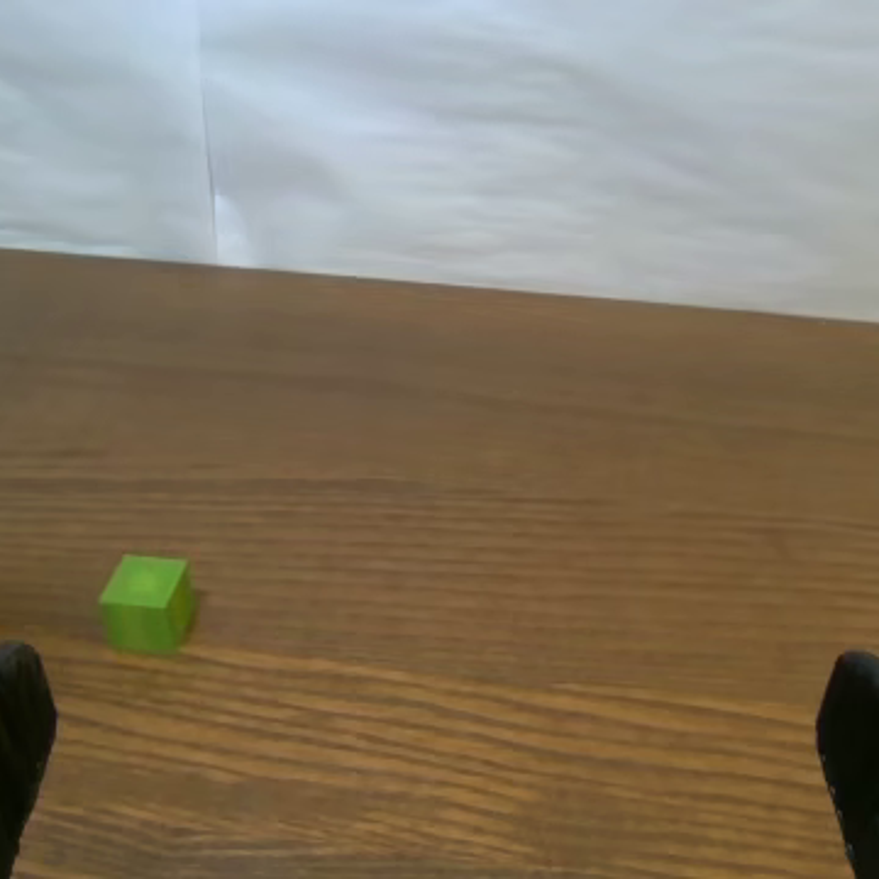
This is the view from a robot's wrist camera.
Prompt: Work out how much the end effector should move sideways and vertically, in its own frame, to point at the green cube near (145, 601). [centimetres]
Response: 11.4 centimetres left; 12.4 centimetres down

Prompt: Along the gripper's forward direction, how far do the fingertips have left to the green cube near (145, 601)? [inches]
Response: 6.6 inches

